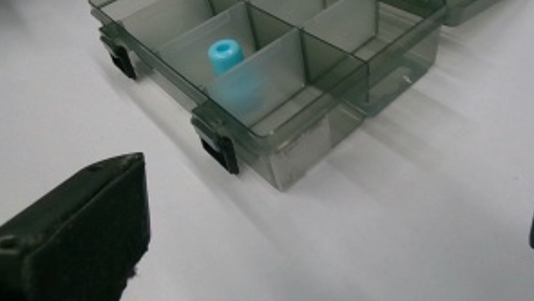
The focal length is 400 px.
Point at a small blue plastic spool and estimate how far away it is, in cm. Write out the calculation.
Location: (225, 53)
Opposite edges: (213, 61), (239, 48)
Apparent size = √((239 - 213)² + (61 - 48)²) = 29 px
Physical size ≈ 1.5 cm
Depth = focal length · physical size / apparent size = 400 · 1.5 / 29 = 20.7 cm
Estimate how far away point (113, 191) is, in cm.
6.7
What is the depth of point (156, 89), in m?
0.260
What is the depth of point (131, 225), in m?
0.072
